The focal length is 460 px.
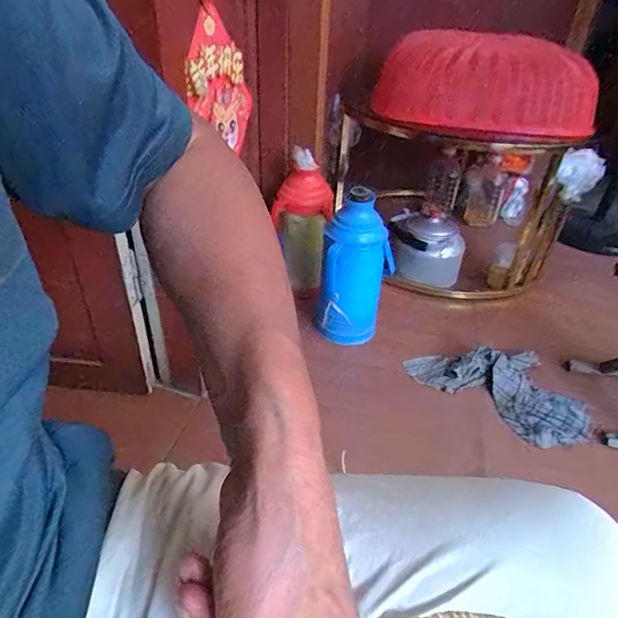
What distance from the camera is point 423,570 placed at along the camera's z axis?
0.261 m

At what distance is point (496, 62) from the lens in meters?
1.108

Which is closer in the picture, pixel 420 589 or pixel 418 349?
pixel 420 589

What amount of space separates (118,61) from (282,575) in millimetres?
267

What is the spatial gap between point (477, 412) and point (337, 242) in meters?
0.492

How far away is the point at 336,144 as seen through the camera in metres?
1.350

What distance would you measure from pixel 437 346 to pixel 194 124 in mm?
1033

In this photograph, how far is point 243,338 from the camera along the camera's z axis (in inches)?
9.48

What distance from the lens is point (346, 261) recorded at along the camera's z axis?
1057 mm

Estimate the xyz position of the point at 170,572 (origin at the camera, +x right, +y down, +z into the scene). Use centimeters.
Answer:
(-8.7, 16.6, 28.8)

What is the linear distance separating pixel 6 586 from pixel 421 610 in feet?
0.706

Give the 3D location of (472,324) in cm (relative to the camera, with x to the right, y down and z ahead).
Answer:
(44.6, 4.4, 126.0)

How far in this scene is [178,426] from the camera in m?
1.010

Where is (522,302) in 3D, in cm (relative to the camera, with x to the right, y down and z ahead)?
(62.4, -1.9, 134.7)

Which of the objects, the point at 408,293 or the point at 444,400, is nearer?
the point at 444,400

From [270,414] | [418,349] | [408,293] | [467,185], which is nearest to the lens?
[270,414]

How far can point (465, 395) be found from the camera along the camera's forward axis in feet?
3.449

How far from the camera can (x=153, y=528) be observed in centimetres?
31.1

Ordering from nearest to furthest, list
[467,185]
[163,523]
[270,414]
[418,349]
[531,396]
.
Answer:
[270,414] → [163,523] → [531,396] → [418,349] → [467,185]

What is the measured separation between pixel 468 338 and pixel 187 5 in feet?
3.220

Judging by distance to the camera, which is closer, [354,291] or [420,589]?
[420,589]

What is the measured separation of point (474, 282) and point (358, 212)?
70.9cm

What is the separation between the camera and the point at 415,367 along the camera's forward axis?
112.3 centimetres
